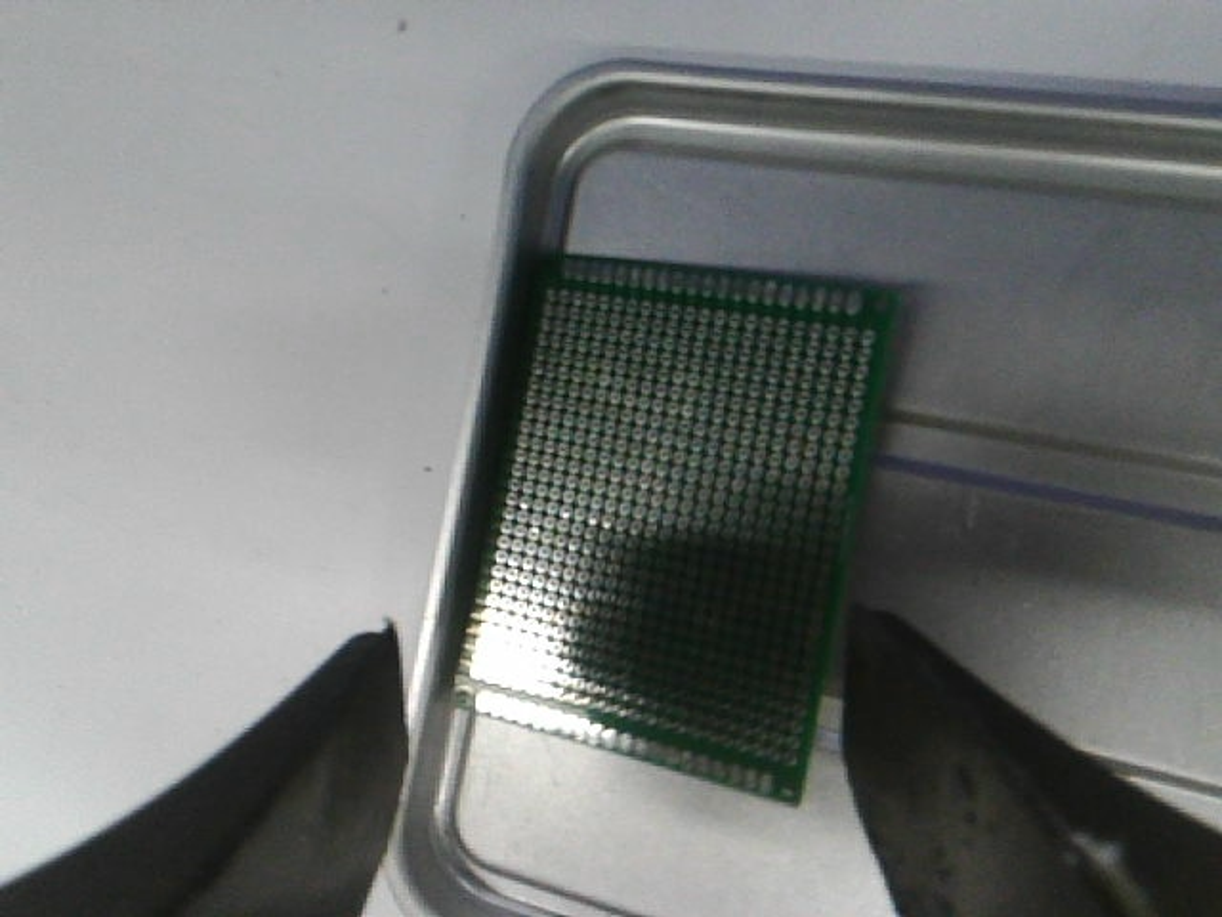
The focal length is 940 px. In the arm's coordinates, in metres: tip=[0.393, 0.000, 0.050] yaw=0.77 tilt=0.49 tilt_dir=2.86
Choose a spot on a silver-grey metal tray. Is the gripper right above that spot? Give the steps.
Silver-grey metal tray: at (1041, 530)
Going straight down, the gripper lands at: (691, 643)
Error right in the image: about 0.054 m
Error up in the image: about 0.019 m
Image right, in the arm's axes = (cos(yaw), sin(yaw)) = (cos(0.77), sin(0.77)) = (0.718, 0.696)
Image up, in the arm's axes = (-sin(yaw), cos(yaw)) = (-0.696, 0.718)
Move = error right * image right + error up * image up = 0.054 * (0.718, 0.696) + 0.019 * (-0.696, 0.718) = (0.026, 0.051) m
Goal = tip + move = (0.393, 0.000) + (0.026, 0.051) = (0.419, 0.051) m
Length of the move = sqrt(0.026^2 + 0.051^2) = 0.057 m
Lined up (within 0.02 m)? 0.057 >= 0.02, so no
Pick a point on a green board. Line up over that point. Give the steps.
Green board: at (659, 593)
Going straight down, the gripper lands at: (691, 643)
Error right in the image: about -0.005 m
Error up in the image: about 0.009 m
Image right, in the arm's axes = (cos(yaw), sin(yaw)) = (cos(0.77), sin(0.77)) = (0.718, 0.696)
Image up, in the arm's axes = (-sin(yaw), cos(yaw)) = (-0.696, 0.718)
Move = error right * image right + error up * image up = -0.005 * (0.718, 0.696) + 0.009 * (-0.696, 0.718) = (-0.010, 0.003) m
Goal = tip + move = (0.393, 0.000) + (-0.010, 0.003) = (0.383, 0.003) m
Length of the move = sqrt((-0.010)^2 + 0.003^2) = 0.010 m
Already lined up (within 0.02 m)? 0.010 < 0.02, so yes
